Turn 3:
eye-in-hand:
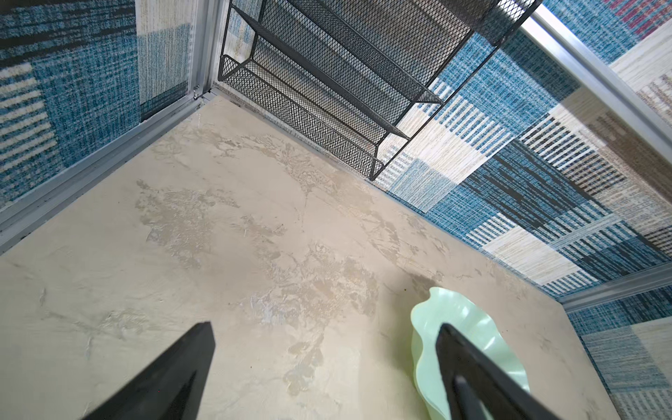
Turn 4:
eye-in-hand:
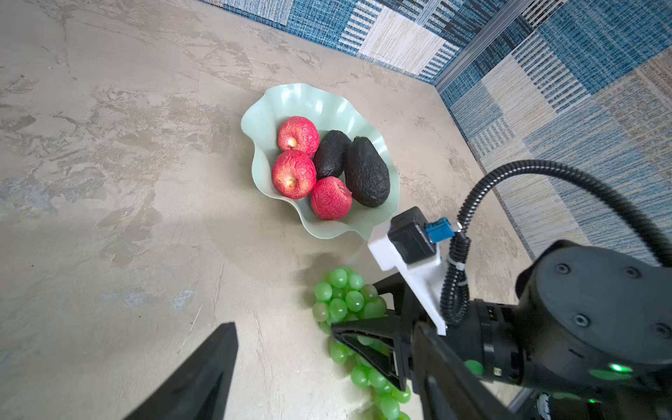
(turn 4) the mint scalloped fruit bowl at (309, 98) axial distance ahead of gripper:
31.8 centimeters.
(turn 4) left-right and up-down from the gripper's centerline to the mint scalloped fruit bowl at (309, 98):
1.7 centimeters left, then 6.1 centimeters up.
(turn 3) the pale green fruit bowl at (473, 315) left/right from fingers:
26.4 centimeters right.
